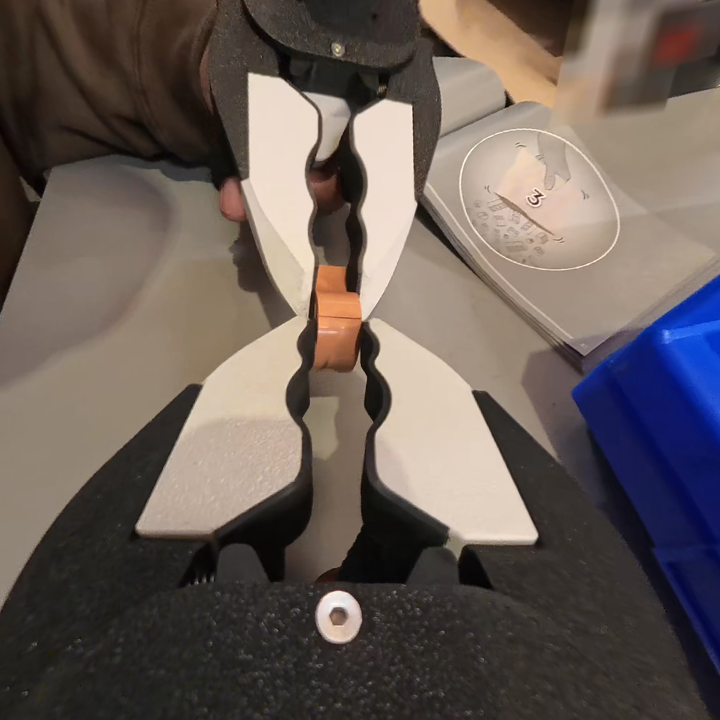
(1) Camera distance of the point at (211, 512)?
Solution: 0.066 metres from the camera.
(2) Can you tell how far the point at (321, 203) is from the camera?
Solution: The depth is 0.204 metres.
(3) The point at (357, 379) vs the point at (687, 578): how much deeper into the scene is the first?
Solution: Just about 0.066 metres.
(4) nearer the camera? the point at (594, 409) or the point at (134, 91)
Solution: The closer one is the point at (594, 409).
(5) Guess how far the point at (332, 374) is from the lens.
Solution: Depth: 0.203 metres.
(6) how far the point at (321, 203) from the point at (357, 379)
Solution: I get 0.096 metres.
